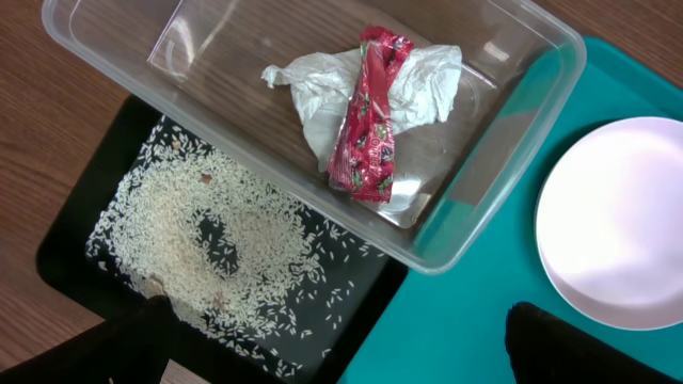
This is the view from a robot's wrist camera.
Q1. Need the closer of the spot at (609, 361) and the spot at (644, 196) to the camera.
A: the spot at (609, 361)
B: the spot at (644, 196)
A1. A: the spot at (609, 361)

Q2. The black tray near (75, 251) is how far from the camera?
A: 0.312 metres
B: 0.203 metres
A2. A: 0.312 metres

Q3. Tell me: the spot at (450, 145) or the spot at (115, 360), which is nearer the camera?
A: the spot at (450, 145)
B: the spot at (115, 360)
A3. B: the spot at (115, 360)

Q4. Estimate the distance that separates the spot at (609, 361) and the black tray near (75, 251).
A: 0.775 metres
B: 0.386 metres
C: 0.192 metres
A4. B: 0.386 metres

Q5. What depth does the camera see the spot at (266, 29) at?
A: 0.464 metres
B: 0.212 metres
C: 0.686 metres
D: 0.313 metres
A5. D: 0.313 metres

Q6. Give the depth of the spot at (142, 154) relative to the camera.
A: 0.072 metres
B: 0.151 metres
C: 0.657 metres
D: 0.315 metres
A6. D: 0.315 metres

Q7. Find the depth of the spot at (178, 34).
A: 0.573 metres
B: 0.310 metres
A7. B: 0.310 metres

